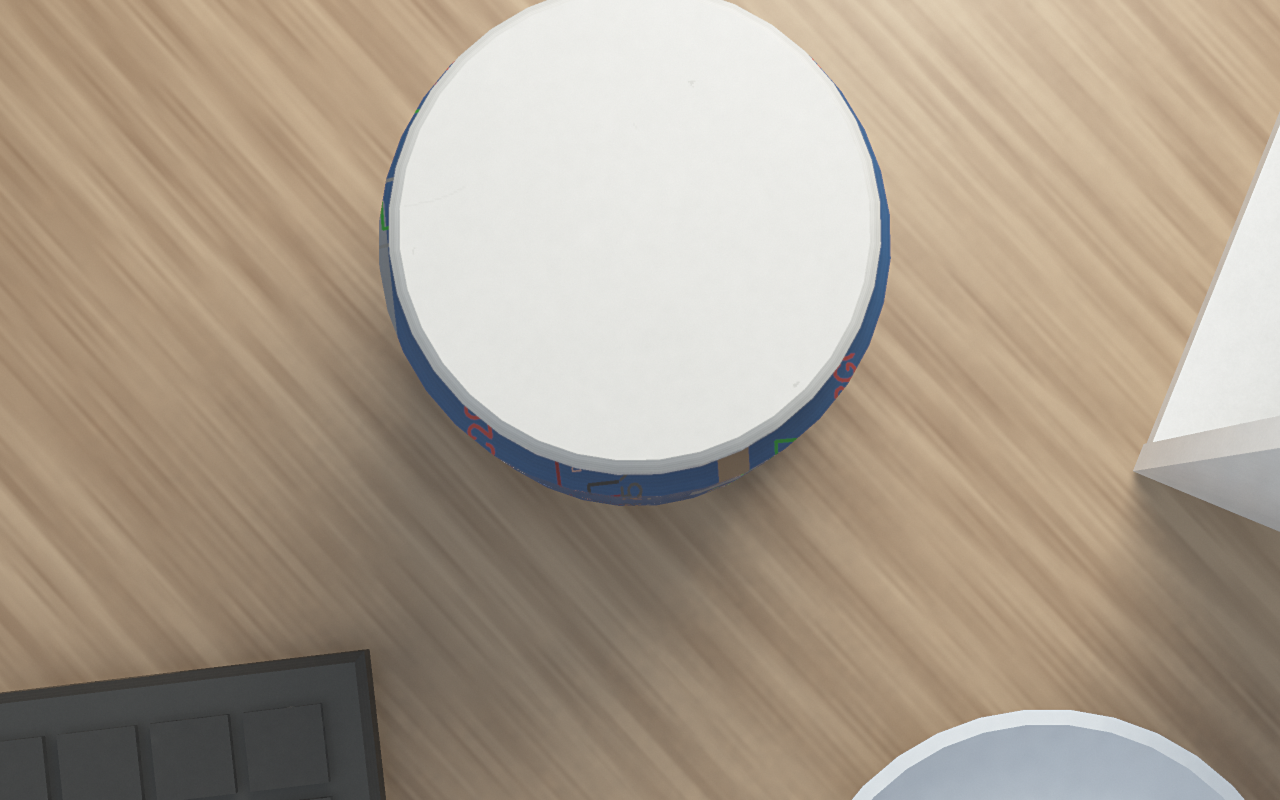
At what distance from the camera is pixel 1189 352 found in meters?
0.510

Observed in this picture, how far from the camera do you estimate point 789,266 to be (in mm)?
402

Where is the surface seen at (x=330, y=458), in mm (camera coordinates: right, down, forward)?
(-66, 12, 515)

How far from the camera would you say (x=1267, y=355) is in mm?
510

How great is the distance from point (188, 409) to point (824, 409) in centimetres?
15.9

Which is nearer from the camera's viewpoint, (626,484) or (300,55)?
(626,484)

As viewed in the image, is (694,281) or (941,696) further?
(941,696)

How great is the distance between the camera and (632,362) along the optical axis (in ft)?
1.316

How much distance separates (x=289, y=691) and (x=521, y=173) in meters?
0.145

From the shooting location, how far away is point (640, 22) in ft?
1.327

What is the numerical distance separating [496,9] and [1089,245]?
0.447ft

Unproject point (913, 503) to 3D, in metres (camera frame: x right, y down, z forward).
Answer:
(0.058, 0.022, 0.514)

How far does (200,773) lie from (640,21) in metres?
0.188

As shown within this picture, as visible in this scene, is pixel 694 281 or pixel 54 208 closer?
pixel 694 281

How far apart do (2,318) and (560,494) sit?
0.408ft

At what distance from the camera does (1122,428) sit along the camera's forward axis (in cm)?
51.5

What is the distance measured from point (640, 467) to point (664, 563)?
115 millimetres

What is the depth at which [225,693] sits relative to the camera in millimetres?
498

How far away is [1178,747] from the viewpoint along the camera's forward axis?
1.588 ft

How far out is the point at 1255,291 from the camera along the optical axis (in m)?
0.511

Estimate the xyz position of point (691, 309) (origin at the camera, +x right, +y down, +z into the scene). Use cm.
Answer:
(0.9, -1.5, 40.2)
